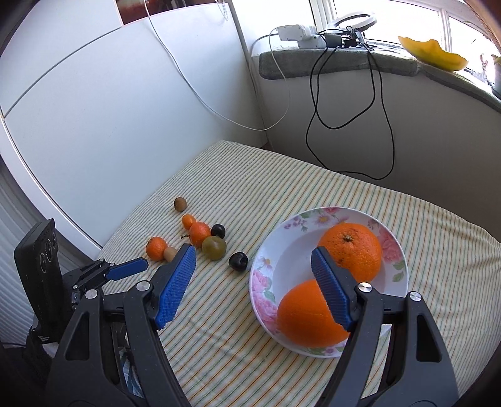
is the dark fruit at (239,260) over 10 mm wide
Yes
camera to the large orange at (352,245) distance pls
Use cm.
Approximately 15.9 cm
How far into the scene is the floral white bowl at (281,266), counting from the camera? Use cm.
Approximately 21.5 cm
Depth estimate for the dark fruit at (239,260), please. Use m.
Approximately 0.233 m
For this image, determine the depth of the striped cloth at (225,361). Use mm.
Approximately 156 mm
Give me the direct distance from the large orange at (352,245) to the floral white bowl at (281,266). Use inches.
Approximately 3.5 in
